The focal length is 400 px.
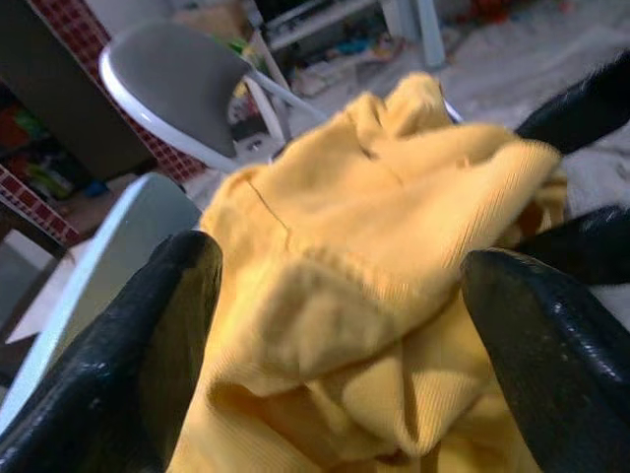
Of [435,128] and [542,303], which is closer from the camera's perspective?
[542,303]

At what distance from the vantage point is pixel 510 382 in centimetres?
8.2

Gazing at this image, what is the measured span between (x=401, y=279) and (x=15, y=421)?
0.092 meters

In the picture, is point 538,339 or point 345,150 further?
point 345,150

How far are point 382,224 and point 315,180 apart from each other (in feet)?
0.229

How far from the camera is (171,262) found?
7.9 centimetres

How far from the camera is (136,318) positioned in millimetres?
64

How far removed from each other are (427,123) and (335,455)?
0.213 m

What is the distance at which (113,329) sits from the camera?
62mm

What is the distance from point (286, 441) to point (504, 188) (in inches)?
3.84

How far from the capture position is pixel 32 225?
0.958m

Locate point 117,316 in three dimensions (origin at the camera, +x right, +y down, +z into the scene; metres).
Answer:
(-0.032, 0.013, 0.064)

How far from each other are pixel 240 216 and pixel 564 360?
0.147 metres

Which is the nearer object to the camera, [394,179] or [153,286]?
[153,286]

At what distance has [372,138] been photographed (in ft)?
0.825

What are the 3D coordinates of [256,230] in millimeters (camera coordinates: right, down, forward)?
(-27, -2, 179)

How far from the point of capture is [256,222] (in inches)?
7.14

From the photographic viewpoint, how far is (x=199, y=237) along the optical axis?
0.316 feet

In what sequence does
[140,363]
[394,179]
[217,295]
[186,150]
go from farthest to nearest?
[186,150]
[394,179]
[217,295]
[140,363]

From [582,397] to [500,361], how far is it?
2.5 centimetres

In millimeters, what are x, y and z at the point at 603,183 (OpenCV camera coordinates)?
(677, -121, 930)

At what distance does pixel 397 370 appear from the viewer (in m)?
0.116

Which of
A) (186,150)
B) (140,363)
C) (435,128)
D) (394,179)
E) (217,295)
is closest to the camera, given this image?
(140,363)
